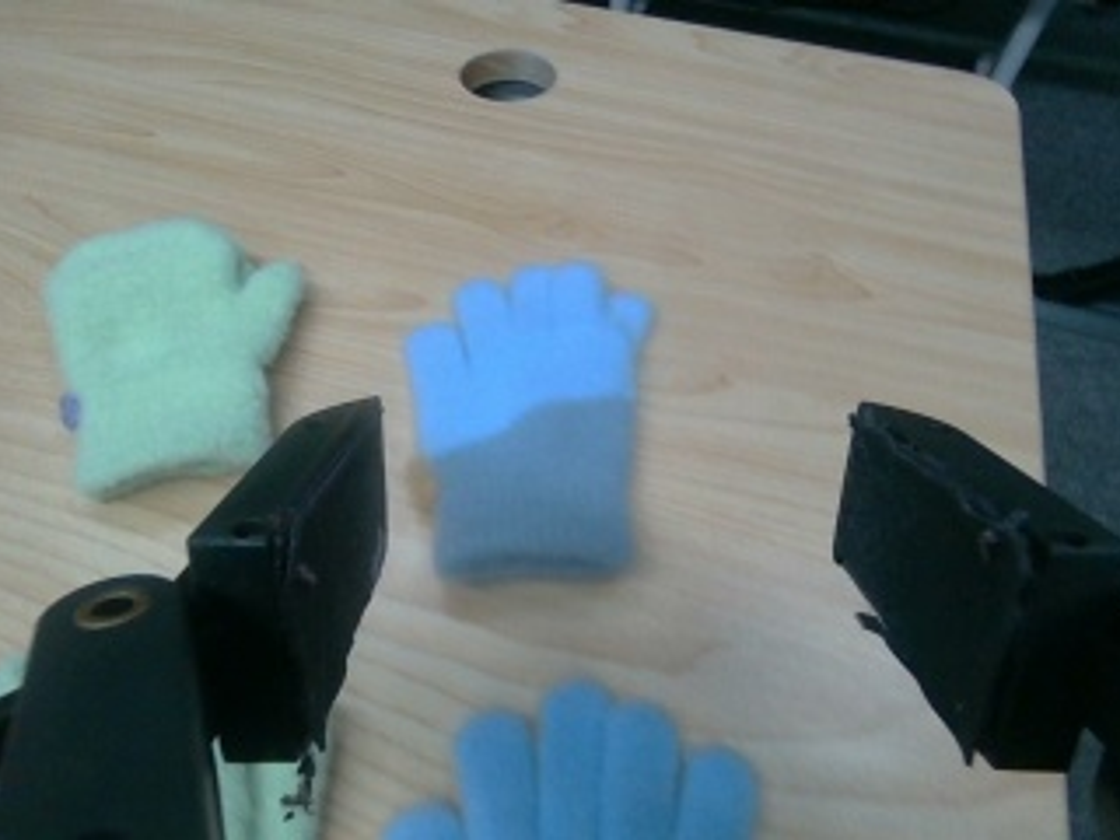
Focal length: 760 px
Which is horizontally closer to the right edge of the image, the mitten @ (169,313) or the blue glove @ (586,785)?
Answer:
the blue glove
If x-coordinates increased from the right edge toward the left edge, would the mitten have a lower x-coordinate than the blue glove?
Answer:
no
